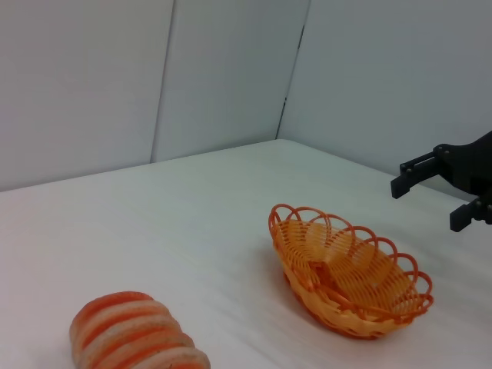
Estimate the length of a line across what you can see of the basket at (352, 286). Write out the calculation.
Actual span ≈ 14.3 cm
Opposite edges: (272, 237), (417, 315)
Span in the image = √((417 - 272)² + (315 - 237)²) = 165 px
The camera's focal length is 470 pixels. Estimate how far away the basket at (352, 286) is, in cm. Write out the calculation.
Distance = focal length · actual span / span in the image = 470 · 14.3 / 165 = 40.7 cm
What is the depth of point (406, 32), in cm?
80.7
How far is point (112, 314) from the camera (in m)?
0.27
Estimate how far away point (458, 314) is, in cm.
43.6
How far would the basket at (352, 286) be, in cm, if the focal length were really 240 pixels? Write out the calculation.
Distance = focal length · actual span / span in the image = 240 · 14.3 / 165 = 20.8 cm
